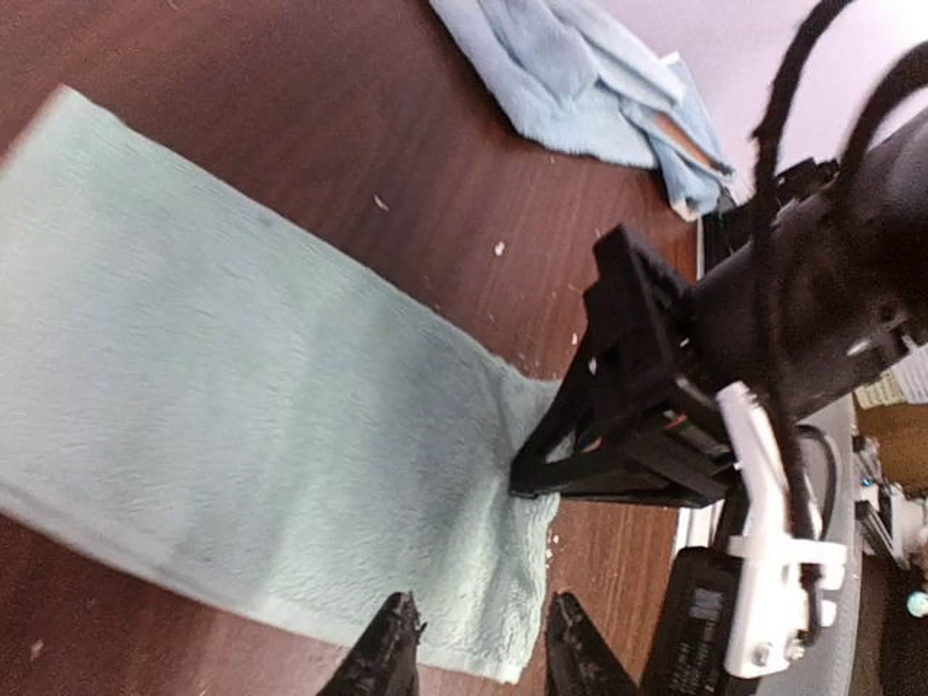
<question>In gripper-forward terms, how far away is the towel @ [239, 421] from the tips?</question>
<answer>6.8 centimetres</answer>
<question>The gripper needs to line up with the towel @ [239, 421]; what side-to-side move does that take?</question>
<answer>8.4 centimetres to the left</answer>
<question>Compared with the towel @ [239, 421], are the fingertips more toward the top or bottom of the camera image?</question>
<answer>bottom</answer>
